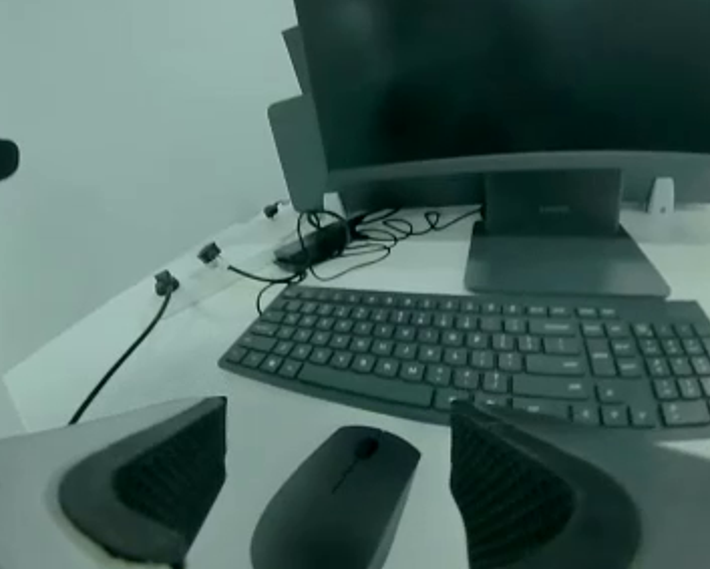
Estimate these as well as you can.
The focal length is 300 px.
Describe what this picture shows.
A gripper's two dark-padded fingers are on either side of a computer mouse on a pale desk, with a keyboard, a monitor and some tangled black cables beyond.
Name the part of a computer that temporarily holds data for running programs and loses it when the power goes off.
RAM
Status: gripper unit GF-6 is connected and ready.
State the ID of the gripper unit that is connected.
GF-6
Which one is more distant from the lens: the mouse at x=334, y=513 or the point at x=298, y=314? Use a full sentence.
Measured from the camera, the farther of the mouse at x=334, y=513 and the point at x=298, y=314 is the point at x=298, y=314.
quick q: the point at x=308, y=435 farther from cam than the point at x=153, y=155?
No
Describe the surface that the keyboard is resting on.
The keyboard is resting on a pale, smooth desktop.
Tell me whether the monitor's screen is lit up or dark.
The monitor's screen is dark.
